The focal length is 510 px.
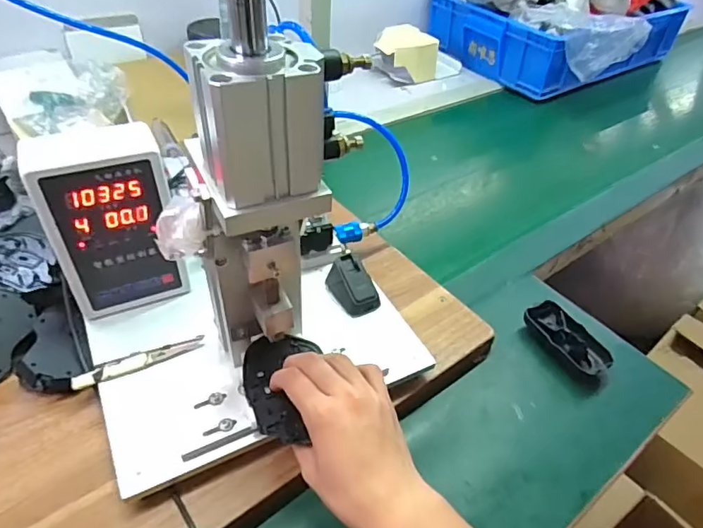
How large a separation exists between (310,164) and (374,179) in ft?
2.07

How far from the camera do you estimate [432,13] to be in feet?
4.16

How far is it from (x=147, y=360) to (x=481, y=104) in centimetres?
100.3

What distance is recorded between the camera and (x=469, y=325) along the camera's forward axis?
600mm

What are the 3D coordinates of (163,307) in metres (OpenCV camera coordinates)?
(-0.200, 0.047, 0.568)

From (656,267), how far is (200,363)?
120.8cm

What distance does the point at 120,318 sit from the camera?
1.830 ft

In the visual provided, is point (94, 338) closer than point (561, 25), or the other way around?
point (94, 338)

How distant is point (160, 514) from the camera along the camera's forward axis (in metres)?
0.43

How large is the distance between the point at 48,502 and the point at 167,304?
0.683ft

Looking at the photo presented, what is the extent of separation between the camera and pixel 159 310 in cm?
56.5

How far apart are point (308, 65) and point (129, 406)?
13.69 inches

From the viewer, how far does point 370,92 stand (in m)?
1.12

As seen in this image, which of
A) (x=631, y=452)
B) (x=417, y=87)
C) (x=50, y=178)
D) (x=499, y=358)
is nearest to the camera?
(x=50, y=178)

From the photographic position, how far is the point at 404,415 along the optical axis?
525mm

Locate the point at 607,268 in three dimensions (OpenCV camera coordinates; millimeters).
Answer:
(672, 11, 1302)

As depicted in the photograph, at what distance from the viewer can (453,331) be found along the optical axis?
594 mm

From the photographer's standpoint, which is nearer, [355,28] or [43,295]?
[43,295]

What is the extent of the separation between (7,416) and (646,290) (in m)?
1.35

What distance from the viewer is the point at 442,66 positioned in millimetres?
1226

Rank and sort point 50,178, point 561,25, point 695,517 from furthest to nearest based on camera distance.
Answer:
point 561,25
point 695,517
point 50,178

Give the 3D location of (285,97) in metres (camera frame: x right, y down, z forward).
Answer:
(-0.035, -0.092, 0.288)

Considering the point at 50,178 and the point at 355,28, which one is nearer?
the point at 50,178
